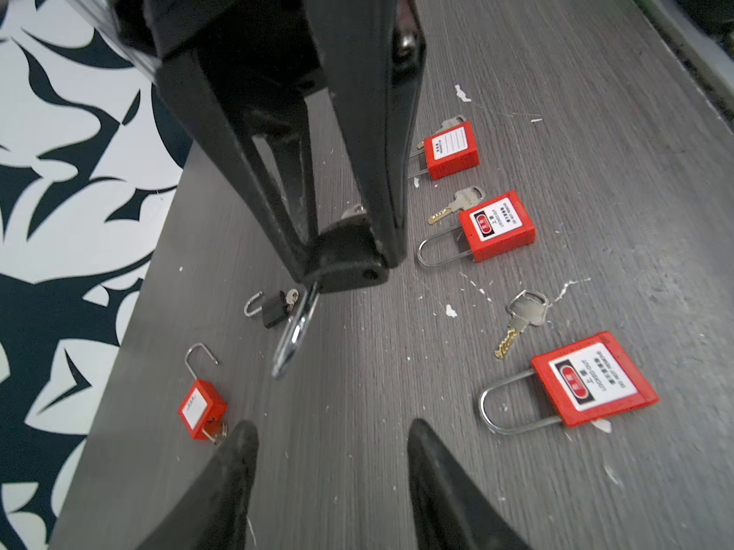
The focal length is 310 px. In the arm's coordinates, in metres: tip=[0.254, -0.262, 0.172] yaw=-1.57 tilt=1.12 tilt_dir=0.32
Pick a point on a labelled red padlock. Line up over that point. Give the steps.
Labelled red padlock: pixel (594, 384)
Going straight down, the gripper lands at: (456, 454)
Error right in the picture ≈ 0.087 m
Error up in the picture ≈ 0.029 m
Picture right, in the arm's axes = (cos(yaw), sin(yaw)) = (cos(-1.57), sin(-1.57)) = (0.001, -1.000)
Picture up, in the arm's axes = (-sin(yaw), cos(yaw)) = (1.000, 0.001)
Move = error right * picture right + error up * picture up = 0.087 * (0.001, -1.000) + 0.029 * (1.000, 0.001) = (0.029, -0.087) m
Goal = tip + move = (0.254, -0.262) + (0.029, -0.087) = (0.283, -0.349) m
Distance to move = sqrt(0.029^2 + (-0.087)^2) = 0.092 m
Lined up to begin with (within 0.02 m)? 0.092 >= 0.02, so no
